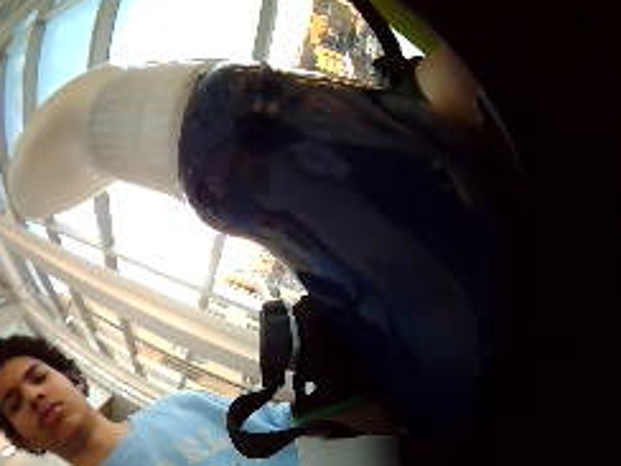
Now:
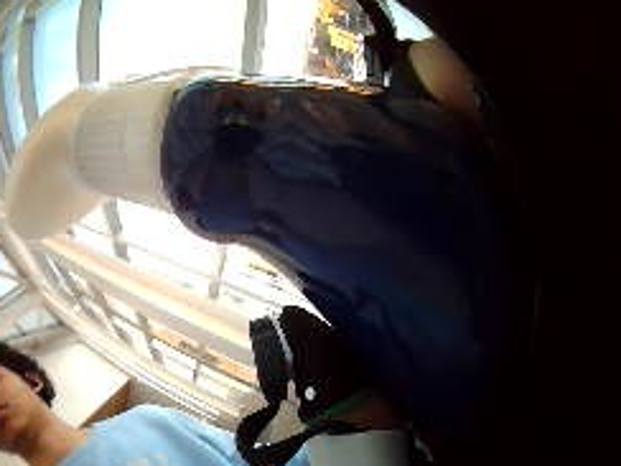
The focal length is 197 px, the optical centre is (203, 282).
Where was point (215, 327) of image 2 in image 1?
[205, 334]
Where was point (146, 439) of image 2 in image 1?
[185, 418]
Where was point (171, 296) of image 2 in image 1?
[164, 307]
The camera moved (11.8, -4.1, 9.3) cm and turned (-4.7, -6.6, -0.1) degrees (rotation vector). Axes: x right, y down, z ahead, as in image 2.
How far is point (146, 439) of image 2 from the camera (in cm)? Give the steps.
Match in image 1: (185, 418)
Lens distortion: too large to triangulate
Depth by eye ≈ 29.1 cm
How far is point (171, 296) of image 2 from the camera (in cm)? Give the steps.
Match in image 1: (164, 307)
Lens distortion: small
With the camera's turn undone = (164, 307) rotated by (4.7, 6.6, 0.1) degrees = (187, 290)
Disparity in x = 187 - 171 = 16 px
Pixels from centre = 187 - 203 = -16 px
Depth = (focal length · move right - pixels from centre · move ahead) / disparity = (197 · 11.8 - (-16) · 9.3) / 16 = (2324.6 - (-148.8)) / 16 = 2473.4 / 16 = 154.6 cm
